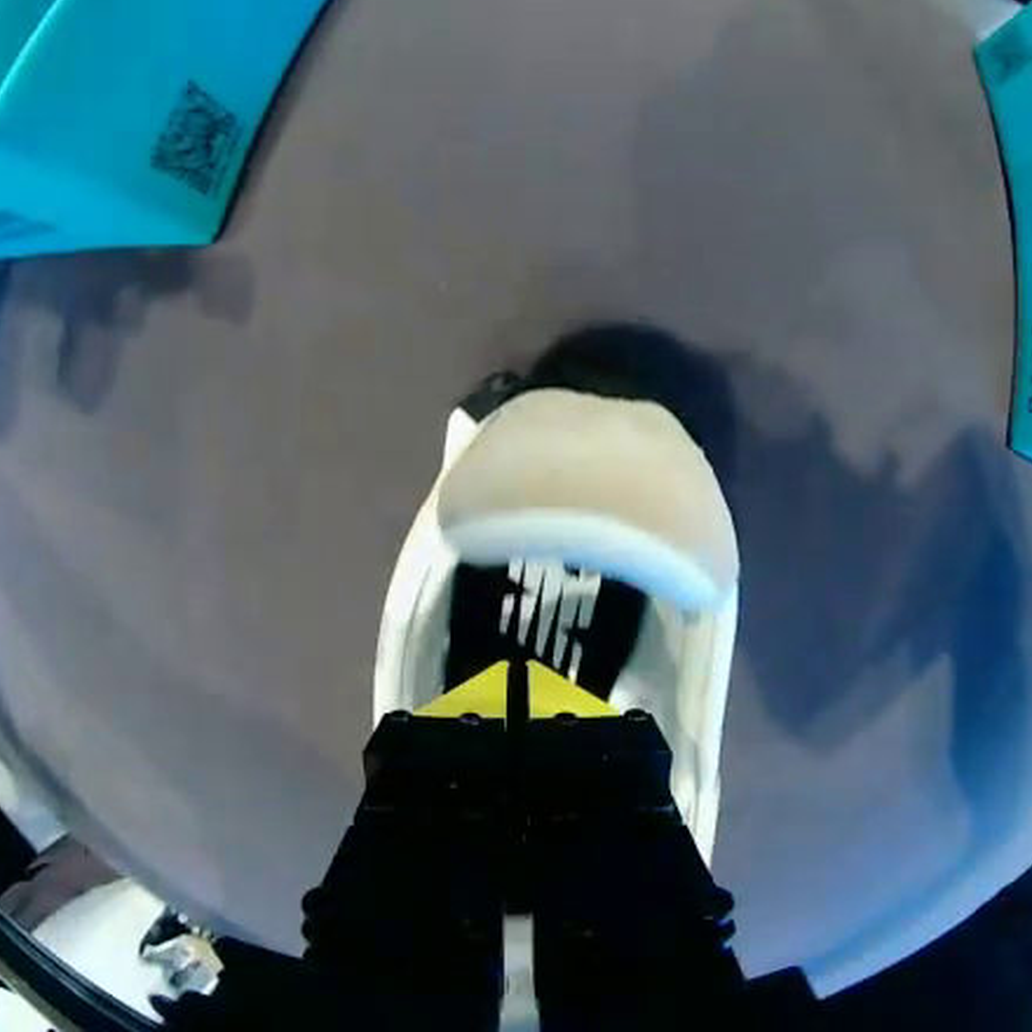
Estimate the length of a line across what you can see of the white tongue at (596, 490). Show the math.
True span ≈ 4.7 cm
Edge pixels: (455, 460), (730, 519)
Span in the image = √((730 - 455)² + (519 - 460)²) = 281 px
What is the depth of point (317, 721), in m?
0.211
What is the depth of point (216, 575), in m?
0.204
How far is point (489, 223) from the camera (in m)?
0.173
